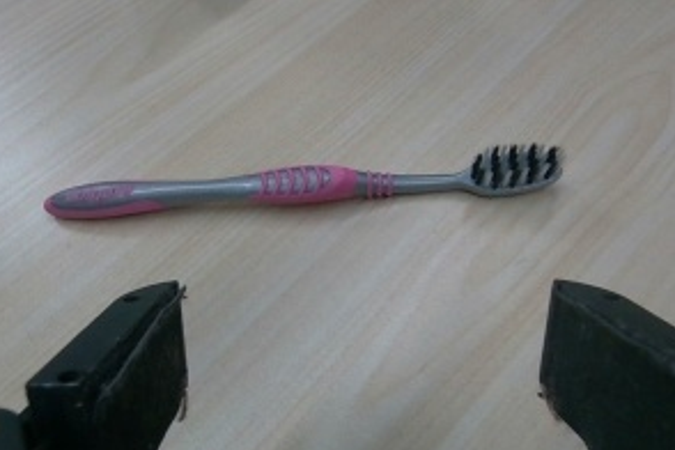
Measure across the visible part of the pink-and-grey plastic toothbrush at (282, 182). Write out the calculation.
Actual size ≈ 18.4 cm
Edges: (51, 195), (562, 167)
Size in the image = √((562 - 51)² + (195 - 167)²) = 512 px
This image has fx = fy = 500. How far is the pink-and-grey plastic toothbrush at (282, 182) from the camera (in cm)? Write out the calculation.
Depth = focal length · actual size / size in the image = 500 · 18.4 / 512 = 18.0 cm
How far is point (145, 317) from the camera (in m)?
0.08
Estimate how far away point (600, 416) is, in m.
0.08
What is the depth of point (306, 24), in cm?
23.8
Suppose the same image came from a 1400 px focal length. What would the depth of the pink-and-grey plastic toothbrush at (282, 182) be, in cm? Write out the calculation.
Depth = focal length · actual size / size in the image = 1400 · 18.4 / 512 = 50.3 cm
